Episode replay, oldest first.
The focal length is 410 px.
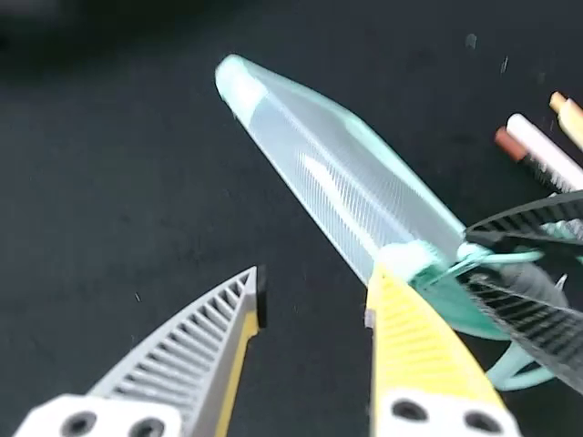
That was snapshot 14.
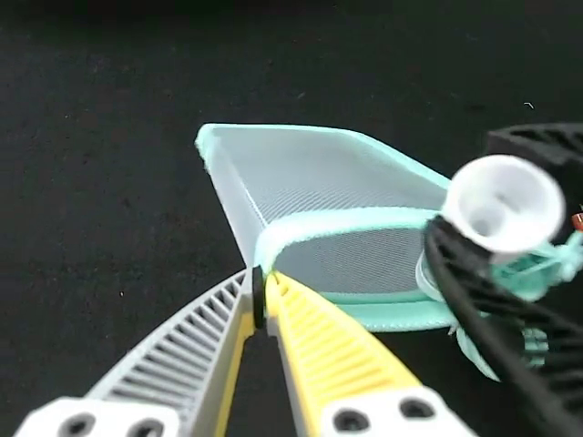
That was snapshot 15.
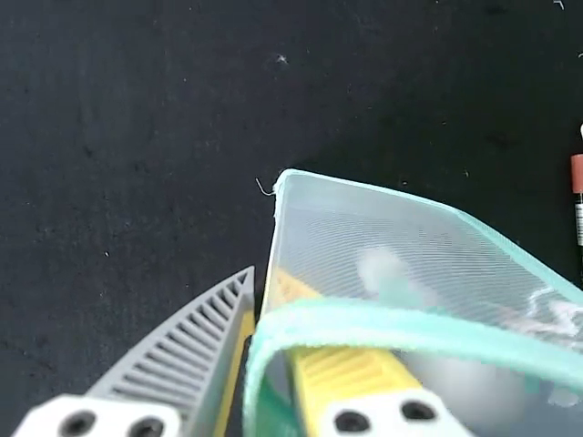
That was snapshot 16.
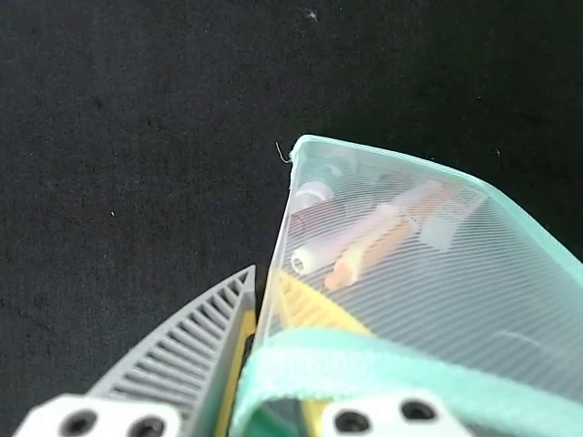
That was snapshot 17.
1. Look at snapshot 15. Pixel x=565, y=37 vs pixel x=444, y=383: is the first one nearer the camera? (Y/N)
N
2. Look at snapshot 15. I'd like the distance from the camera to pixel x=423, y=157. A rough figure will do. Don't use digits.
thirty-three centimetres
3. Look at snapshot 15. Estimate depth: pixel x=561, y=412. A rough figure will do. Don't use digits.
seven centimetres
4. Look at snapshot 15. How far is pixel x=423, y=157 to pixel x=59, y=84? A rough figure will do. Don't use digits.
thirty-two centimetres
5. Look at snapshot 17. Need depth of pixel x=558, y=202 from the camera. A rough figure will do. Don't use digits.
twenty-five centimetres
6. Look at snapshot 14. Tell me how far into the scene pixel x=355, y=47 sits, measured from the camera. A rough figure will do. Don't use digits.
forty-one centimetres
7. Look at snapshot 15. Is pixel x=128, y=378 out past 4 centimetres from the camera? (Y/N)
Y
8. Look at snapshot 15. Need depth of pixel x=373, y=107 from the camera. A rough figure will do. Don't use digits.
thirty-five centimetres
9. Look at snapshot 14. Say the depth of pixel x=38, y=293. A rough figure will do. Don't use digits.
thirty-four centimetres
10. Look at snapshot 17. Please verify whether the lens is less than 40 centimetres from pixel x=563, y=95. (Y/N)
Y
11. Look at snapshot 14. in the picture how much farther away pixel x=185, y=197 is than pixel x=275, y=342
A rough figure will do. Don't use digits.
six centimetres
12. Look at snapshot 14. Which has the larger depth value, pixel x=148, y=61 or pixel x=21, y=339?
pixel x=148, y=61
